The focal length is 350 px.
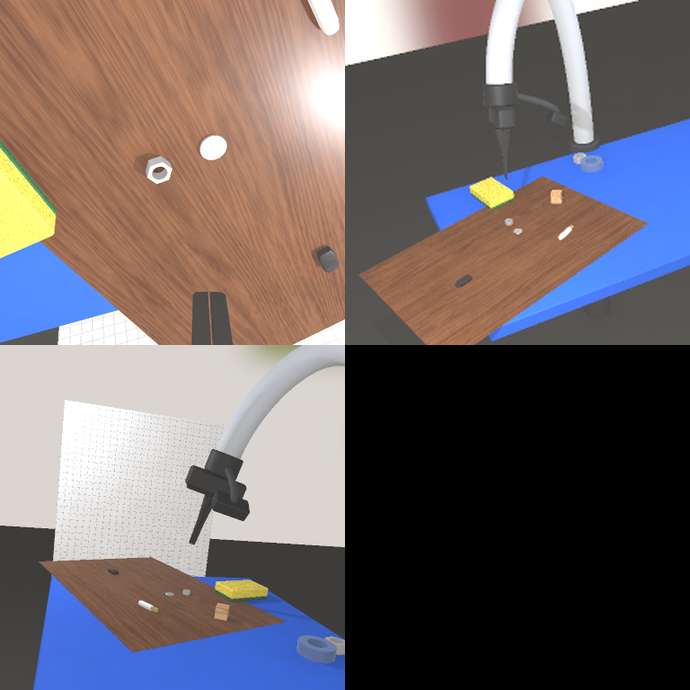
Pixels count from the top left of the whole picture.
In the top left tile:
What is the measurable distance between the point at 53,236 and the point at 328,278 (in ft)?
0.95

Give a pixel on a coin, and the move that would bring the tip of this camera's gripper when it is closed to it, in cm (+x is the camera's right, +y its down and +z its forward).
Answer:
(212, 147), offset (1.3, -7.1, 10.0)

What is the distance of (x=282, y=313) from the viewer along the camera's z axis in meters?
0.40

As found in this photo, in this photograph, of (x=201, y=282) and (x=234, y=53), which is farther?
(x=201, y=282)

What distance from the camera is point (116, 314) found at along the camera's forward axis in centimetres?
74.4

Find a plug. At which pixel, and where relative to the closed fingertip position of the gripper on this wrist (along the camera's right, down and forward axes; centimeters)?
(328, 259), offset (13.9, 3.4, 19.3)

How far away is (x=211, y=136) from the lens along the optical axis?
0.25 metres

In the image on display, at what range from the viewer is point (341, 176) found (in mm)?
297

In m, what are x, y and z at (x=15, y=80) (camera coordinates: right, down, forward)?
(-0.088, -0.052, 0.204)

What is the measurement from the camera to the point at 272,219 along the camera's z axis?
30.9 cm

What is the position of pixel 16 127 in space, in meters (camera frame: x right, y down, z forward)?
(-0.094, -0.027, 0.219)

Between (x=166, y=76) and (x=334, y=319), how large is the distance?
0.38m

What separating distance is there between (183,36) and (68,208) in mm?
143

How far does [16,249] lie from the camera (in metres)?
0.24

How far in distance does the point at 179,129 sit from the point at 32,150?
0.314ft

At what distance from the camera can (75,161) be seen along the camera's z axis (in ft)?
0.79

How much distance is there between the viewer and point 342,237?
34.4cm

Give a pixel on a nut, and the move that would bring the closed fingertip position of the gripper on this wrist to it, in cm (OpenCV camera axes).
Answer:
[159, 175], offset (-2.5, -5.1, 10.2)
